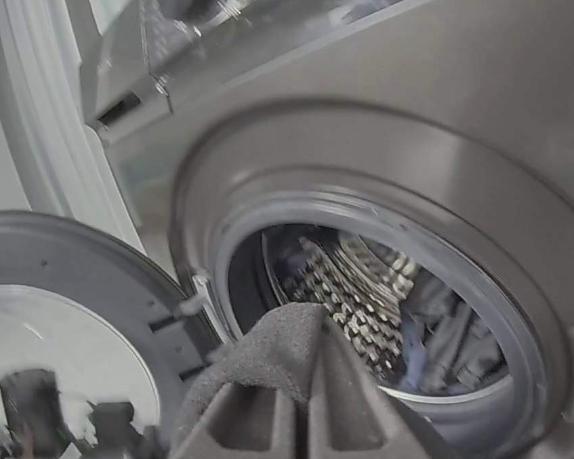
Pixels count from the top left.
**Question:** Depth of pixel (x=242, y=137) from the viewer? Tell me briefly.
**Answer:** The distance from the camera to pixel (x=242, y=137) is 26.3 cm.

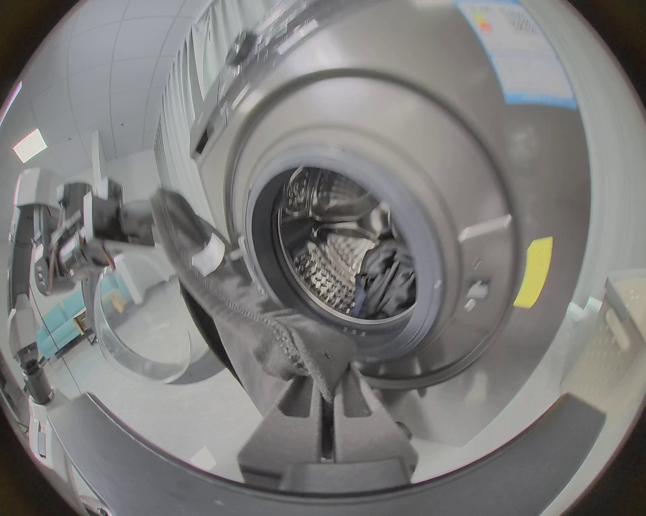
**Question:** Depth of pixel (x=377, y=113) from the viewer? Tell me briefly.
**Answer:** The distance from the camera to pixel (x=377, y=113) is 11.5 cm.

